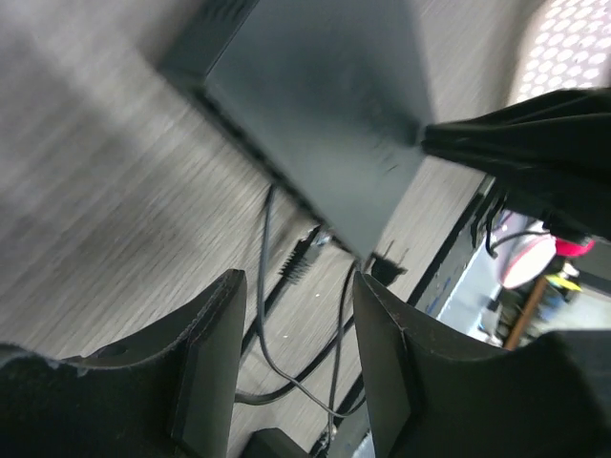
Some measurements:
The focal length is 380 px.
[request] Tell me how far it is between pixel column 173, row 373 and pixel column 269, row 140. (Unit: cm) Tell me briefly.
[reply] Around 8.8 cm, point to point.
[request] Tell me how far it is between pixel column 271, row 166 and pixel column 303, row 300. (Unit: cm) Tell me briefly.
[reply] Around 12.0 cm, point to point.
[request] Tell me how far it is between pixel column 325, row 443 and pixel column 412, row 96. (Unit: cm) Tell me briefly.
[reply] Around 34.1 cm, point to point.
